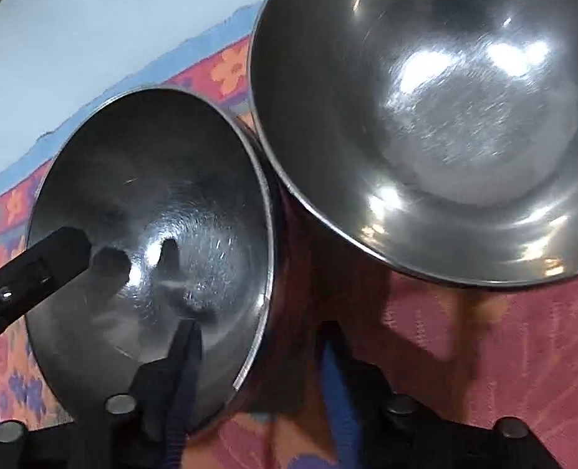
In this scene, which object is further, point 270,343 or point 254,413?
point 254,413

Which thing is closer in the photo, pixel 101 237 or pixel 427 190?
pixel 427 190

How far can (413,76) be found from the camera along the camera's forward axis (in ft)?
0.372

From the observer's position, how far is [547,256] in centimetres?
7.3

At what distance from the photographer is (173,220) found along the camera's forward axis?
0.494 feet

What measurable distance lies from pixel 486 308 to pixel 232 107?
0.469ft

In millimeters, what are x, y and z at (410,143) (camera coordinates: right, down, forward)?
(38, -28, 113)

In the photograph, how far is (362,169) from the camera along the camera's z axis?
0.109m

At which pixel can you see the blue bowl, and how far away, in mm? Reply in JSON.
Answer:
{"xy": [466, 85], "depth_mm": 109}

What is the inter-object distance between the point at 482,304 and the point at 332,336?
5.7 cm

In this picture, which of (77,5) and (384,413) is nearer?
(384,413)

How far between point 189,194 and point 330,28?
0.081m

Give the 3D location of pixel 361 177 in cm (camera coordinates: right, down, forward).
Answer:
(2.1, -1.6, 10.7)

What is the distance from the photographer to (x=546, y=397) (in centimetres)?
10.4

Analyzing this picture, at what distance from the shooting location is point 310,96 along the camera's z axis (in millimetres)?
105

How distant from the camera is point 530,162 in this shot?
0.097 meters

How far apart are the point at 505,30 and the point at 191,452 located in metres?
0.212

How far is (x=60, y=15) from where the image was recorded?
317 mm
